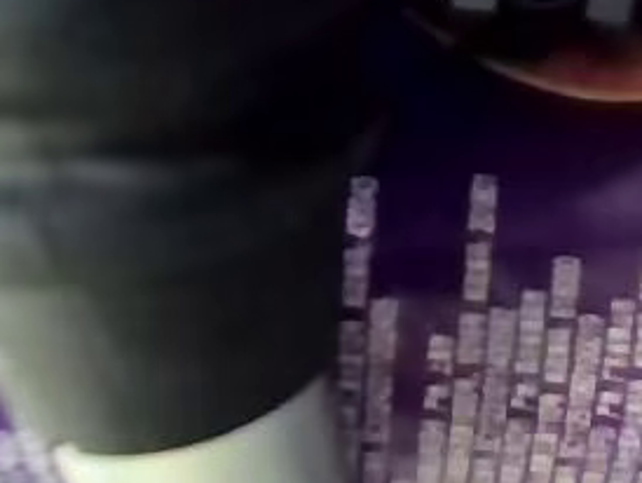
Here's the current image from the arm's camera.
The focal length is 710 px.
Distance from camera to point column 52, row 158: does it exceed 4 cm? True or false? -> True.
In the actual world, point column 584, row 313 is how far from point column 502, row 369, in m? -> 0.010 m.
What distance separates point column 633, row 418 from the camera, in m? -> 0.072 m.
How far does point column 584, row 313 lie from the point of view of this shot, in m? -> 0.070 m.
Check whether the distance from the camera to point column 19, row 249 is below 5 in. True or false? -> True.
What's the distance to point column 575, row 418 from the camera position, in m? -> 0.073 m.
